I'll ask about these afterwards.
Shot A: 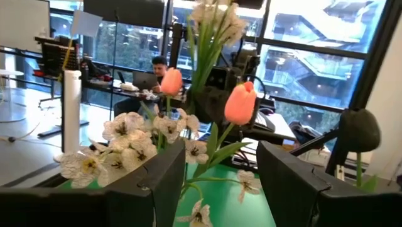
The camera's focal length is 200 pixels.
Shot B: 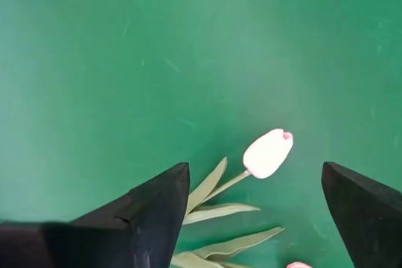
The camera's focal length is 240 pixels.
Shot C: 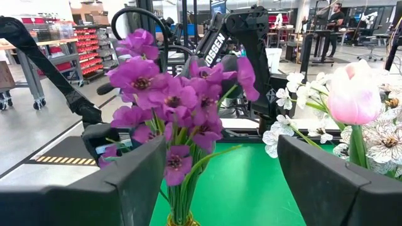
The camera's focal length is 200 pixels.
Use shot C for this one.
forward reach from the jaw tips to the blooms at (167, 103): 0.053 m
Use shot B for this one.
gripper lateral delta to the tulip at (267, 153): 0.020 m right
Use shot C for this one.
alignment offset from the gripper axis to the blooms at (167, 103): 0.036 m left; 0.006 m up
